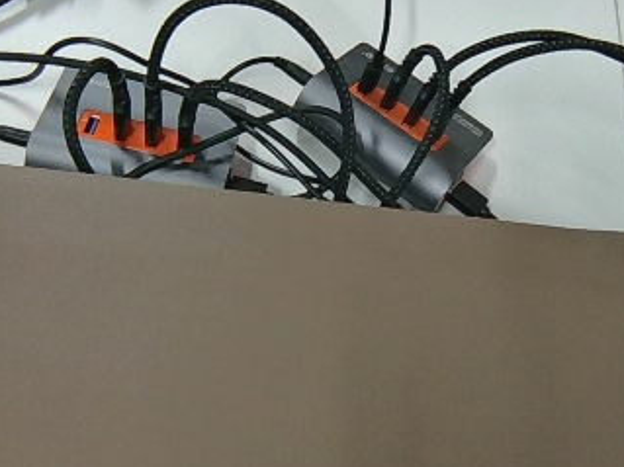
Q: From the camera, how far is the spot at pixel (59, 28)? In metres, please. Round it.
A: 0.50 m
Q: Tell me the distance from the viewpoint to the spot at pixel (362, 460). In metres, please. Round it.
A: 0.35 m
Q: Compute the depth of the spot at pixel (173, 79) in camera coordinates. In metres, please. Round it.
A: 0.49 m
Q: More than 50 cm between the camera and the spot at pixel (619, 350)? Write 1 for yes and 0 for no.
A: 0
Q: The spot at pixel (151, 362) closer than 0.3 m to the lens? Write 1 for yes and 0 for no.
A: 0
